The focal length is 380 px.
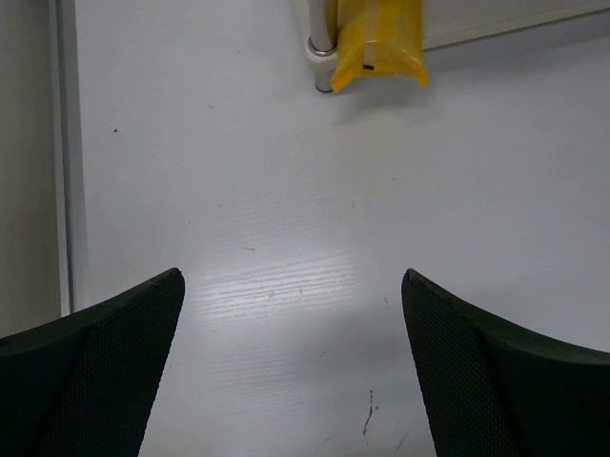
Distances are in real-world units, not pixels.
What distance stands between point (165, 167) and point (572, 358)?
0.414 m

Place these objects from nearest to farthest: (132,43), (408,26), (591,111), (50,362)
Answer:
(50,362) → (408,26) → (591,111) → (132,43)

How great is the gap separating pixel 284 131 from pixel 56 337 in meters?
0.357

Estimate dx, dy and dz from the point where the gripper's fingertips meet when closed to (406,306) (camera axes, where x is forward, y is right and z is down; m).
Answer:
(-0.010, 0.044, 0.011)

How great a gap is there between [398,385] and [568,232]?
8.89 inches

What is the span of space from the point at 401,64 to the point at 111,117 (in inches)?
12.81

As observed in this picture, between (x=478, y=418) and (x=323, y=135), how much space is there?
35.7 centimetres

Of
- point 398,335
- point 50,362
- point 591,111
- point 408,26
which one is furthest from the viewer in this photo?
point 591,111

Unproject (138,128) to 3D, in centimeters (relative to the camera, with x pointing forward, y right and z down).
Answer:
(42.4, -19.0, -11.9)

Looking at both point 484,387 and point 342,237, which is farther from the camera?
point 342,237

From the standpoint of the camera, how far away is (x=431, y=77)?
0.410m

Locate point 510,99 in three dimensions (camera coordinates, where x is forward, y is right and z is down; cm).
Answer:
(39.9, 22.1, -14.3)

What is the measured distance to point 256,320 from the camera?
14.72 inches

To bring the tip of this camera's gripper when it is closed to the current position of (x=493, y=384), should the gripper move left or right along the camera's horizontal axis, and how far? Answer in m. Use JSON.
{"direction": "right", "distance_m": 0.044}

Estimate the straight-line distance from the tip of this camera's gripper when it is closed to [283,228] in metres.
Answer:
0.241

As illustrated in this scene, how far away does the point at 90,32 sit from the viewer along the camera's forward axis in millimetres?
453

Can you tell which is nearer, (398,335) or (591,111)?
(398,335)

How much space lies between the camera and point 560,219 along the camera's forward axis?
371 mm

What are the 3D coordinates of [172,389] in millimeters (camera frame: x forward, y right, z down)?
(367, -130, 156)

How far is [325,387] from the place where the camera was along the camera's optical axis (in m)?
0.357

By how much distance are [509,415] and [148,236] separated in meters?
0.390

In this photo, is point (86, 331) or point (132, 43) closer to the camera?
point (86, 331)

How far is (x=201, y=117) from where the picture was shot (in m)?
0.421

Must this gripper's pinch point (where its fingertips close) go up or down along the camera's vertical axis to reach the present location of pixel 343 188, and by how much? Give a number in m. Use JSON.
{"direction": "up", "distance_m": 0.062}

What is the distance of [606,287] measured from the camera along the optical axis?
35.6 centimetres

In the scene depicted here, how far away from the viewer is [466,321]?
9.0 cm

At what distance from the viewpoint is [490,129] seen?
1.293 feet
